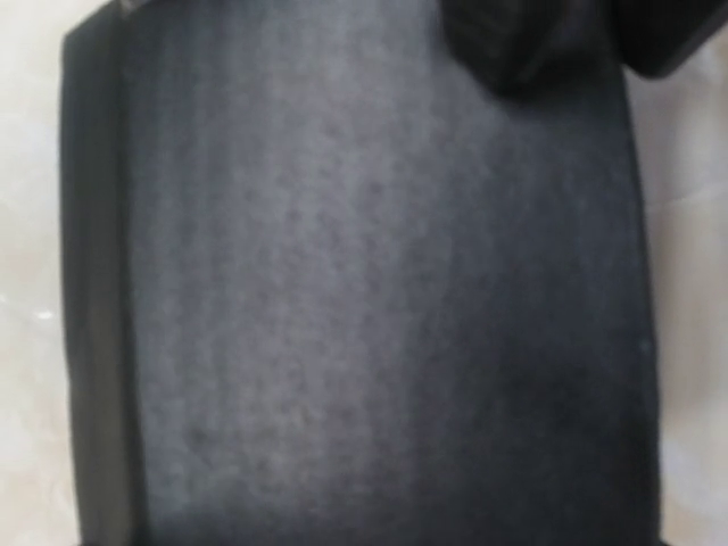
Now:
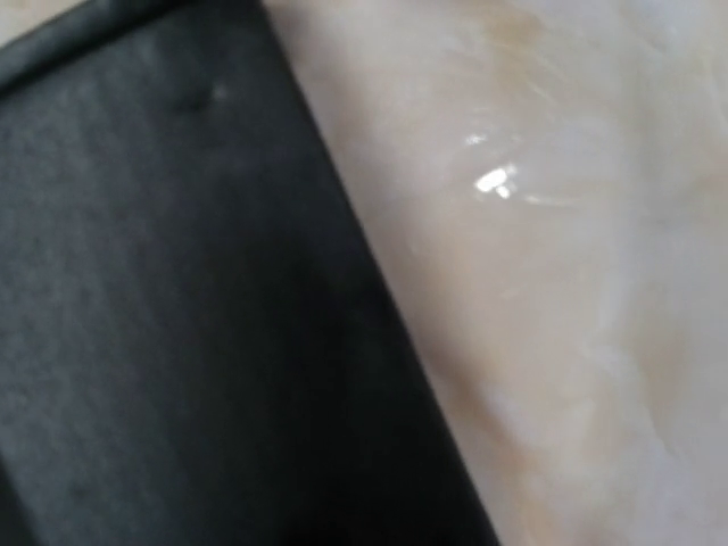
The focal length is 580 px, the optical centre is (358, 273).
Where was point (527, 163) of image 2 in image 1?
out of view
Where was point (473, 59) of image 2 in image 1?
[708, 88]
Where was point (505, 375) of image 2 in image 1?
[684, 435]
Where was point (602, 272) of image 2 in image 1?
out of view
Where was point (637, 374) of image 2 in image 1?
out of view
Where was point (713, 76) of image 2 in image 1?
out of view
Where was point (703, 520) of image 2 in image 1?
out of view
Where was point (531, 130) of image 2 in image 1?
out of view
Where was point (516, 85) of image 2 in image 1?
out of view
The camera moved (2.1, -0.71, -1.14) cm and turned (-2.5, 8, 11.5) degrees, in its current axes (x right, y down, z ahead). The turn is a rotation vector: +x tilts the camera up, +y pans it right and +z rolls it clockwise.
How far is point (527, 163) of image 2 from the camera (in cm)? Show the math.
Same point in image 1: out of view, so can't triangulate
Depth ~ 12.0 cm
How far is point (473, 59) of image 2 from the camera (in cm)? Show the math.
Same point in image 1: (708, 88)
Lens distortion: too large to triangulate
Depth ~ 12.0 cm
